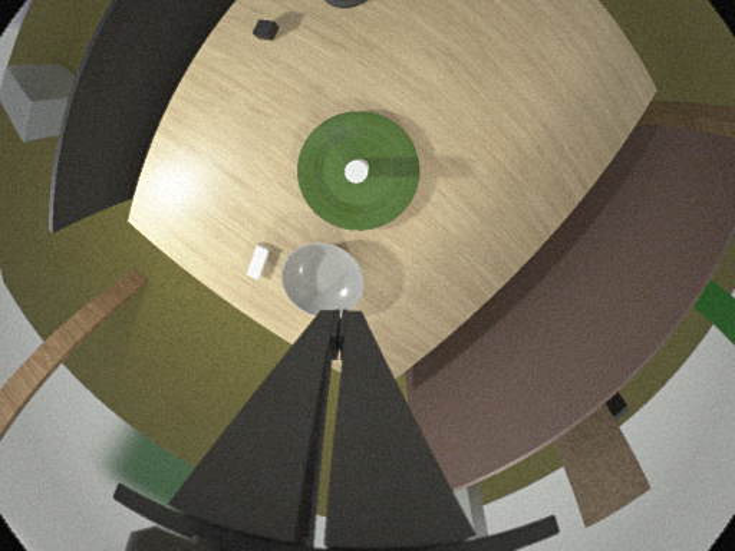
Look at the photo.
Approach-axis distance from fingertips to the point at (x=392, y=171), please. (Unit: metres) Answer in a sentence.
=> Counting only the direction the gripper points, the point at (x=392, y=171) is ahead of the jaw tips by 0.382 m.
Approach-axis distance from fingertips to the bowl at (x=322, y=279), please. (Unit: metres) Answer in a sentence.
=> Counting only the direction the gripper points, the bowl at (x=322, y=279) is ahead of the jaw tips by 0.379 m.
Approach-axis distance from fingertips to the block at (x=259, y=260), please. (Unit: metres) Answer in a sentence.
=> Counting only the direction the gripper points, the block at (x=259, y=260) is ahead of the jaw tips by 0.370 m.
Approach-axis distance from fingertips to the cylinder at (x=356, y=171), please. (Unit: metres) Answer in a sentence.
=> Counting only the direction the gripper points, the cylinder at (x=356, y=171) is ahead of the jaw tips by 0.300 m.
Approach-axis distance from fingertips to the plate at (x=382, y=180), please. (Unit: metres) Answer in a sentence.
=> Counting only the direction the gripper points, the plate at (x=382, y=180) is ahead of the jaw tips by 0.382 m.
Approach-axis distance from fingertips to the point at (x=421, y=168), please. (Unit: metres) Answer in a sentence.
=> Counting only the direction the gripper points, the point at (x=421, y=168) is ahead of the jaw tips by 0.385 m.
